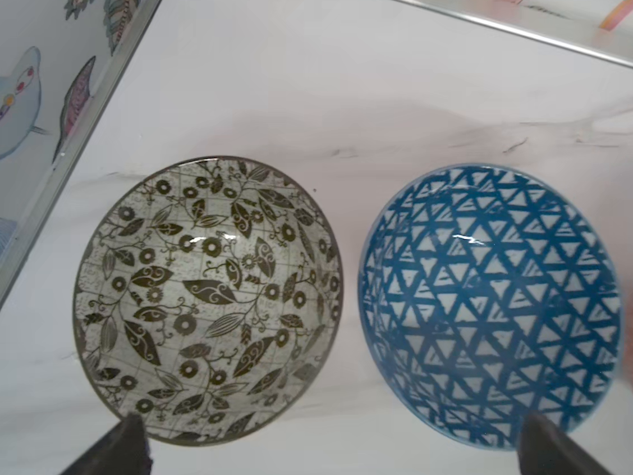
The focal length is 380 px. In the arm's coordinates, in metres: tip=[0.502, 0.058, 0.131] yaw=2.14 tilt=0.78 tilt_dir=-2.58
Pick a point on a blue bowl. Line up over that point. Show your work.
Blue bowl: at (487, 280)
Spot straight below the gripper: (329, 391)
Error right in the image ≈ 0.088 m
Error up in the image ≈ 0.054 m
Image right, in the arm's axes = (cos(yaw), sin(yaw)) = (cos(2.14), sin(2.14)) = (-0.539, 0.842)
Image up, in the arm's axes = (-sin(yaw), cos(yaw)) = (-0.842, -0.539)
Move = error right × image right + error up × image up = 0.088 × (-0.539, 0.842) + 0.054 × (-0.842, -0.539) = (-0.093, 0.045) m
New position = tip + move = (0.502, 0.058) + (-0.093, 0.045) = (0.409, 0.103) m
Length of the move = √((-0.093)² + 0.045²) = 0.103 m
Already lined up (within 0.02 m)? 0.103 ≥ 0.02, so no
